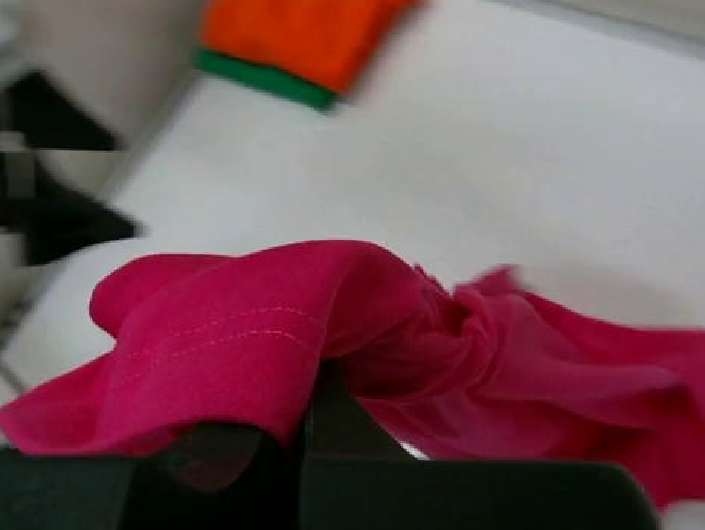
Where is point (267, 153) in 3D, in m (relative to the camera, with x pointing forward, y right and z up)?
(0.735, -0.104, 0.137)

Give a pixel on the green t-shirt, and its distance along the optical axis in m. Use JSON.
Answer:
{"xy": [270, 78], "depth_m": 0.749}

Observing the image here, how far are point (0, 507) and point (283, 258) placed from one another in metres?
0.095

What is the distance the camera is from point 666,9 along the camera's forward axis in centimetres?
62.9

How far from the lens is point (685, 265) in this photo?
0.543 metres

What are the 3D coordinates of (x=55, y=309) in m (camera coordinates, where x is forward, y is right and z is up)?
(0.751, -0.381, -0.057)

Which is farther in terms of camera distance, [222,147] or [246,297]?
[222,147]

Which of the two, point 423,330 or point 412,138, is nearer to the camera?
point 423,330

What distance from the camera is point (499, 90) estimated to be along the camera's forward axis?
668 millimetres

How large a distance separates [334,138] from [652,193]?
0.344m

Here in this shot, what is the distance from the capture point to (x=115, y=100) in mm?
796

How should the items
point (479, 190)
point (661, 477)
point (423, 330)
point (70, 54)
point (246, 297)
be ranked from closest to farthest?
point (246, 297)
point (423, 330)
point (661, 477)
point (479, 190)
point (70, 54)

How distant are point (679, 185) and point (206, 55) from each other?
589 mm

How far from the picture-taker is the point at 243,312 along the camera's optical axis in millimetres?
110

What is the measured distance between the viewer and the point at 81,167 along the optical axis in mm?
797

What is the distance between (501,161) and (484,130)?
0.043 meters

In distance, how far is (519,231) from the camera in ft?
1.973

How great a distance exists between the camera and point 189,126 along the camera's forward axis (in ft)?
2.601
